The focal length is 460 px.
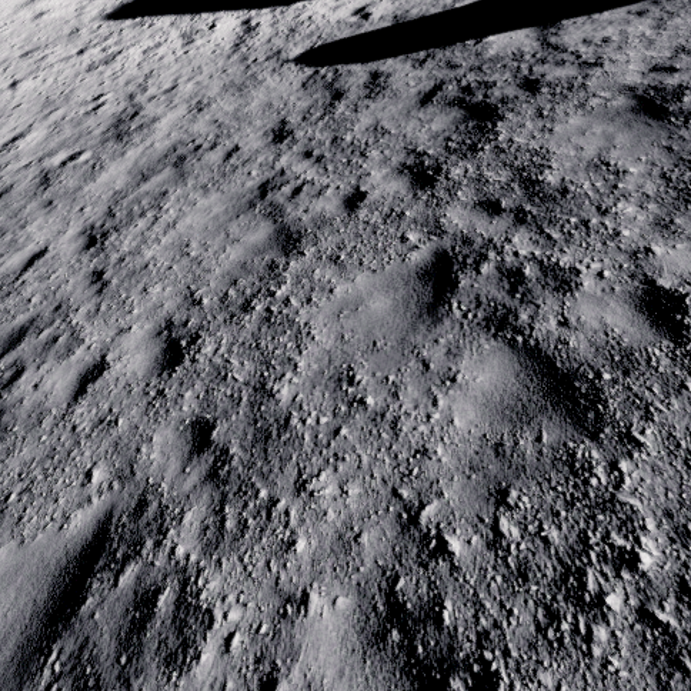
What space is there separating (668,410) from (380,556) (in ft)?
7.14

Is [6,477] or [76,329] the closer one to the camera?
[6,477]

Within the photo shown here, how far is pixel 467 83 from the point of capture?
8517 millimetres

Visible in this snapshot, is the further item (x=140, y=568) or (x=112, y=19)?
(x=112, y=19)

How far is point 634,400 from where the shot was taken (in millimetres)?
3257

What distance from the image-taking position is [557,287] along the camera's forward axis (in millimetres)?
4198

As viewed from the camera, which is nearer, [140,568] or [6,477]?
[140,568]

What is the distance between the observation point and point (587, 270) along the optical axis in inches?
167

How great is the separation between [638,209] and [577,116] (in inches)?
103

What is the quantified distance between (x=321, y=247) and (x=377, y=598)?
4065 millimetres

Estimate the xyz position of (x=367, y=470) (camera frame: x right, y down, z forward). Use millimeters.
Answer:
(168, 924, 3529)

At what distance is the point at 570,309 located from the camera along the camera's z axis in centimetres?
398

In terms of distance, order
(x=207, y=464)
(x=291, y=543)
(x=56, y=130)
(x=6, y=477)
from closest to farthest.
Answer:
(x=291, y=543) → (x=207, y=464) → (x=6, y=477) → (x=56, y=130)

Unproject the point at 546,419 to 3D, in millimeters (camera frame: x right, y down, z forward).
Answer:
(1454, 519, 3355)

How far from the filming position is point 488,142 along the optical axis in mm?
6590

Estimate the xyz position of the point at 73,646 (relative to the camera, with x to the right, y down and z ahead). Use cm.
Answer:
(-187, 205, 335)

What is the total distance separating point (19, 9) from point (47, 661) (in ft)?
96.8

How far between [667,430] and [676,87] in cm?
573

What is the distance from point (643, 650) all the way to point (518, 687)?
2.11 feet

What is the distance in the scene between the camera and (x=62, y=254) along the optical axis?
7.84 metres

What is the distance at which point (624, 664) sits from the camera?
2.39m

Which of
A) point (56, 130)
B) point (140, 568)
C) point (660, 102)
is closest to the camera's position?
point (140, 568)

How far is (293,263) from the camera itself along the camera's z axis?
5752 millimetres
